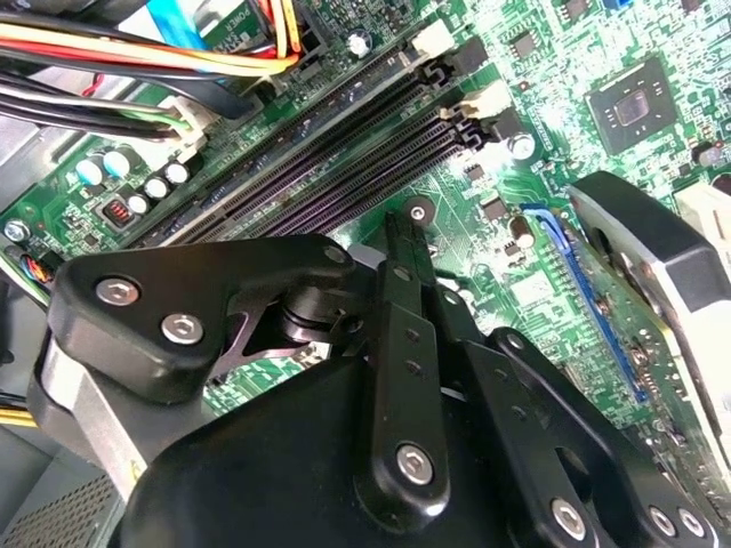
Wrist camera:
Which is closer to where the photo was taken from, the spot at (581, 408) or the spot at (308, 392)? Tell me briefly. The nearer one is the spot at (308, 392).
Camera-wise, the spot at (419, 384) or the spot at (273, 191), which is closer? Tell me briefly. Going with the spot at (419, 384).
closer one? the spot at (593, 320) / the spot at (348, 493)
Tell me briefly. I'd say the spot at (348, 493).
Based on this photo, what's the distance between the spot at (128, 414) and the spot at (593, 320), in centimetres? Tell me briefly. It comes to 16.6 centimetres.
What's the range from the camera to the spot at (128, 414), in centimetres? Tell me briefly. Estimated at 7.0 centimetres.
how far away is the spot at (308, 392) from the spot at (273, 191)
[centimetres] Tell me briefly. roughly 8.4 centimetres
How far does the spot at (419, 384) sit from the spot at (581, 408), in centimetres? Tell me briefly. Best guess: 4.5 centimetres.
